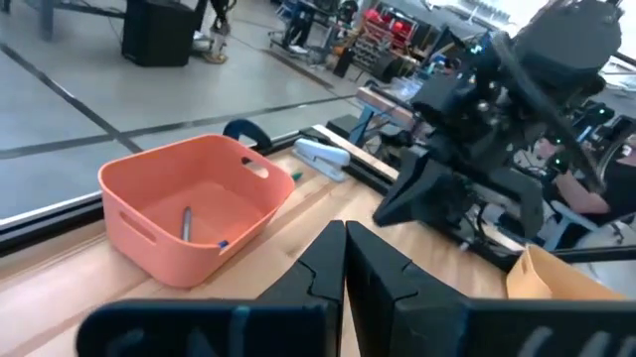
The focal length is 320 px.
* **nearer to lens (the orange bin at pixel (191, 174) / the white stapler at pixel (325, 158)):** The orange bin.
* **the white stapler at pixel (325, 158) width across:** 54mm.
* **true length of the white stapler at pixel (325, 158):** 113mm.
